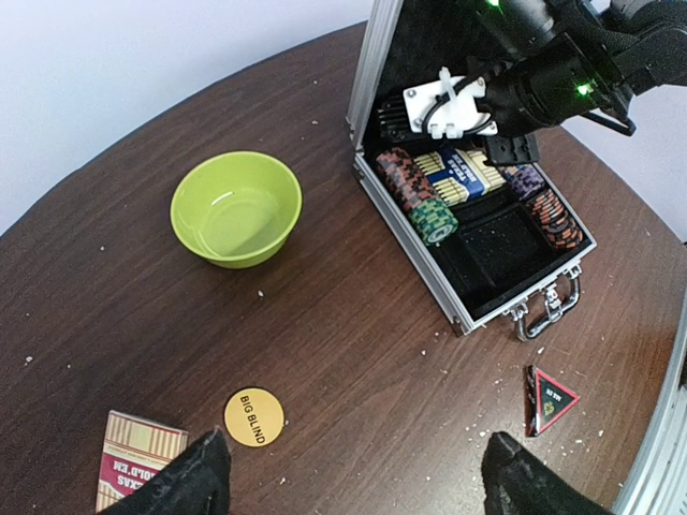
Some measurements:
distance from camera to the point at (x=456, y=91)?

About 25.8 cm.

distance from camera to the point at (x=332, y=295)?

About 32.0 cm.

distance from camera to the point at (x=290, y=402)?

About 27.4 cm.

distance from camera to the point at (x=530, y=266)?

About 35.2 cm.

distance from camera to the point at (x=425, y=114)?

About 26.4 cm.

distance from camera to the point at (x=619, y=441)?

About 28.2 cm.

